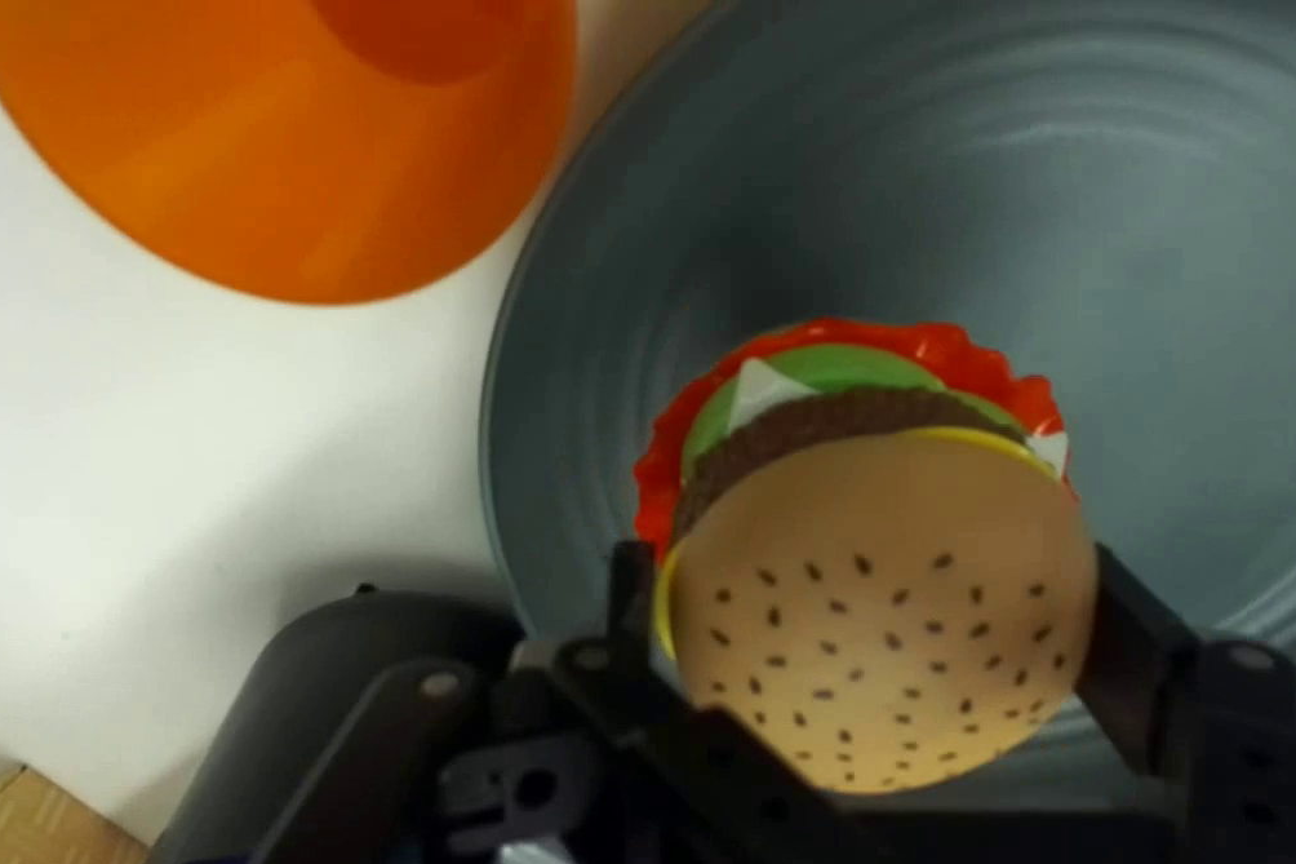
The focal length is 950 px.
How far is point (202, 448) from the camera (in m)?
0.252
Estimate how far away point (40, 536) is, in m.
0.269
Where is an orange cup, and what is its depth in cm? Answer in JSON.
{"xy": [310, 140], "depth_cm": 17.2}
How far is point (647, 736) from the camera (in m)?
0.098
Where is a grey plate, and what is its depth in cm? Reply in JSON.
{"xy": [1164, 185], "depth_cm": 20.3}
